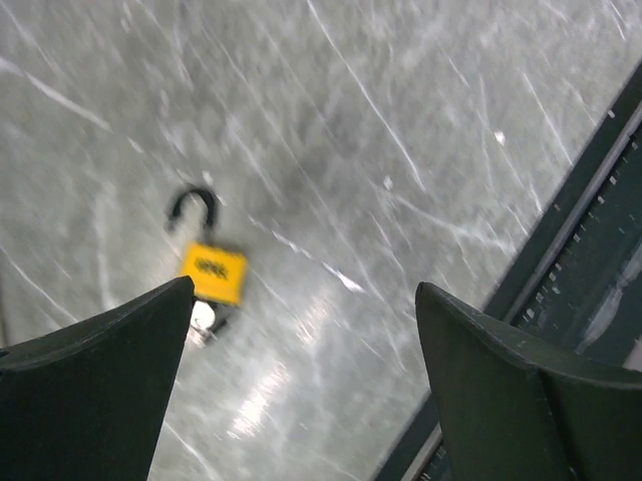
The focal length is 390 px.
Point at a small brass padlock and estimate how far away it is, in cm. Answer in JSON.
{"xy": [217, 270], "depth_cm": 27.9}
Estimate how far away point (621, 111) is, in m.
0.351
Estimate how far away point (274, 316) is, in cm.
31.7
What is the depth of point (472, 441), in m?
0.093
